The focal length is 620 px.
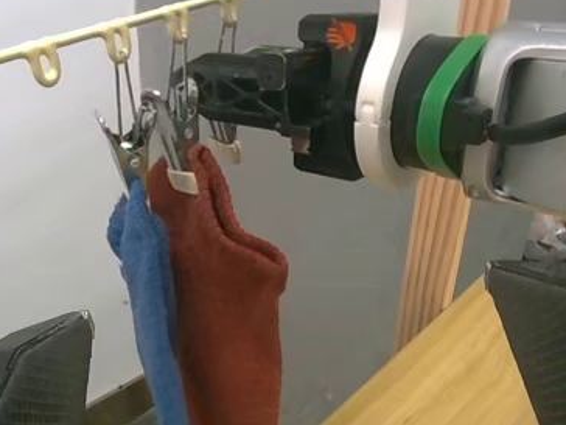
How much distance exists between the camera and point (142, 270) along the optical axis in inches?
9.36

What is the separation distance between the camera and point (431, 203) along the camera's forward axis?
482mm

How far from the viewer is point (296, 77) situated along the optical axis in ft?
0.756

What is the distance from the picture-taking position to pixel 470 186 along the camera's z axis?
212mm

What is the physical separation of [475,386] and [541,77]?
1.001 ft

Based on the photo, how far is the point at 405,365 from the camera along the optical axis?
1.493ft

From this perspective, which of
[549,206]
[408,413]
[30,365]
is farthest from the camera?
[408,413]

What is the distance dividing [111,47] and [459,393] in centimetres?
33.4

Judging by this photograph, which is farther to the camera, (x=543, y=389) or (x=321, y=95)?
(x=321, y=95)

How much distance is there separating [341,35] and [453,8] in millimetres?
40

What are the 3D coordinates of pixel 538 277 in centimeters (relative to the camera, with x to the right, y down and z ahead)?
(3.8, 1.0, 9.2)

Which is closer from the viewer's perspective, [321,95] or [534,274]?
[534,274]

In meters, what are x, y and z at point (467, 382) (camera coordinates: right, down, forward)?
(0.134, 0.123, 0.442)

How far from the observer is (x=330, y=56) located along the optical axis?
0.234m

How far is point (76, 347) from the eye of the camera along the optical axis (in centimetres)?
9.8

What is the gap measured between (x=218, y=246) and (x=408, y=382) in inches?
9.43

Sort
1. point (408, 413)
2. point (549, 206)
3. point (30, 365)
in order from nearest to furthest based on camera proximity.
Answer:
point (30, 365) < point (549, 206) < point (408, 413)

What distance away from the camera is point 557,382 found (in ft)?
0.276

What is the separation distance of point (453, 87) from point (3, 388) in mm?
172

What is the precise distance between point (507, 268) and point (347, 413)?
32.4 centimetres

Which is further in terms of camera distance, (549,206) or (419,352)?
(419,352)

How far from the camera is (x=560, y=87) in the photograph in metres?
0.187

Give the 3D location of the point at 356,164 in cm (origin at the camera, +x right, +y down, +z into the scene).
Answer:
(2.8, -1.8, 24.0)
